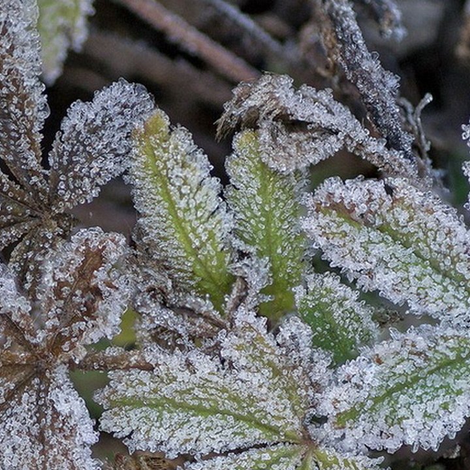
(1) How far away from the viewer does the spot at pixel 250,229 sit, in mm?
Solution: 149 millimetres
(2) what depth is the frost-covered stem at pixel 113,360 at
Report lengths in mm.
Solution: 145 millimetres
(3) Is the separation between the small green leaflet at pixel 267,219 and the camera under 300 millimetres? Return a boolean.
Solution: true
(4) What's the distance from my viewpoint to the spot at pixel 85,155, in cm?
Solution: 14.7 centimetres
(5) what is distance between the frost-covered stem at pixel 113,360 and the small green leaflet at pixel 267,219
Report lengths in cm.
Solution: 2.6 centimetres
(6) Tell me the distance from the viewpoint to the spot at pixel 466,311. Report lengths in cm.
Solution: 13.9 centimetres
